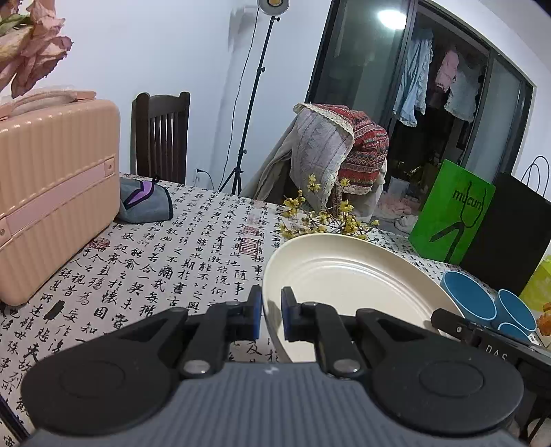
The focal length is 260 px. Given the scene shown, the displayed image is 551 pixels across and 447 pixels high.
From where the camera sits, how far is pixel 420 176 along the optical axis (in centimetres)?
371.0

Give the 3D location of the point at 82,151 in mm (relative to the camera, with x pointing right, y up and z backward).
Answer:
(-284, 115, -294)

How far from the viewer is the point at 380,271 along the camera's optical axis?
24.8cm

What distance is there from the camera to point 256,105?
1.643 m

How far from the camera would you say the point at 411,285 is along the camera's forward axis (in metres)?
0.238

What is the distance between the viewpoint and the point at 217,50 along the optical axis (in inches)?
49.91

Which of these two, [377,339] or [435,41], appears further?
[435,41]

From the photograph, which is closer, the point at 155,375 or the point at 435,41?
the point at 155,375

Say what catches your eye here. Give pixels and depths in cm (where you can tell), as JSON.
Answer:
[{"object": "pink suitcase", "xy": [51, 185]}, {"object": "large cream plate", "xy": [351, 274], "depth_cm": 23.6}, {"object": "grey pouch", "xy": [144, 203], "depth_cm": 52.1}, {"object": "black bag", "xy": [509, 233]}]

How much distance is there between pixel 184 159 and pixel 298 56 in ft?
3.893

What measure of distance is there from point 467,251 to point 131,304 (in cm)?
87.6

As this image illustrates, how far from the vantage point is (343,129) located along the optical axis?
1031 millimetres

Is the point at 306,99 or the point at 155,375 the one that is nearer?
the point at 155,375

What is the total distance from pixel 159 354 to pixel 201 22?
1.336m

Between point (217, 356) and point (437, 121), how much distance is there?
4167 millimetres

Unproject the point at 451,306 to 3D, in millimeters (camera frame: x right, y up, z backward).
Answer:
(182, -80, -207)

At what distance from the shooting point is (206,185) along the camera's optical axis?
5.621 ft

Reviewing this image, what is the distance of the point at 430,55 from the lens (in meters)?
1.916
